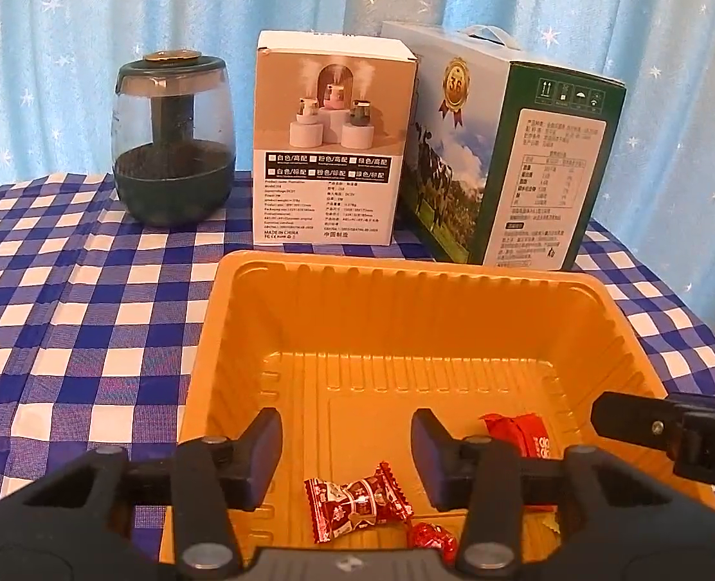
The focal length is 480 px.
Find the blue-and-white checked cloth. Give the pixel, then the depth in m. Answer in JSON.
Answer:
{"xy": [27, 333], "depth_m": 0.304}

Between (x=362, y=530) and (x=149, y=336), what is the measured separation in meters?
0.204

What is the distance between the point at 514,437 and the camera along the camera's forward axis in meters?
0.259

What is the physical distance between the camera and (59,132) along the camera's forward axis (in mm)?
694

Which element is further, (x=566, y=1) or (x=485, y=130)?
(x=566, y=1)

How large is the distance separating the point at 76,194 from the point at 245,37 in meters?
0.329

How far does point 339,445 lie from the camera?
273 mm

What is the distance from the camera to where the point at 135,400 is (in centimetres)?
27.7

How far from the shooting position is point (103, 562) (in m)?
0.052

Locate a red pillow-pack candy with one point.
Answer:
(516, 436)

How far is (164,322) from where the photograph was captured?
338 millimetres

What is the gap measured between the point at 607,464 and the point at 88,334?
1.121 feet

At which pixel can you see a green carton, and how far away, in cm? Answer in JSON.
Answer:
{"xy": [516, 153], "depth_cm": 34.4}

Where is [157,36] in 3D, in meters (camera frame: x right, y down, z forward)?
(-0.291, -0.376, 0.589)

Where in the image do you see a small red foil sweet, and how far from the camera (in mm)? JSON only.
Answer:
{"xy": [434, 536], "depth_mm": 221}

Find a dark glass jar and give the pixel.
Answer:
[173, 137]

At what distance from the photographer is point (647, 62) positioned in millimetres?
590

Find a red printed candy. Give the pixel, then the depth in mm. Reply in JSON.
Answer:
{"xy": [357, 501], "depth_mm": 229}

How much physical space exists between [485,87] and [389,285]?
0.171 metres

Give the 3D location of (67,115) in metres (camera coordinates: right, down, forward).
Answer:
(-0.497, -0.305, 0.676)

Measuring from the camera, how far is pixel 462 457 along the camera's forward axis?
9.8 cm

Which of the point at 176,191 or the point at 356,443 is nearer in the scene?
the point at 356,443

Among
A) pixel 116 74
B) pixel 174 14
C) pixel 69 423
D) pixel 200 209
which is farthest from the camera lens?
pixel 116 74
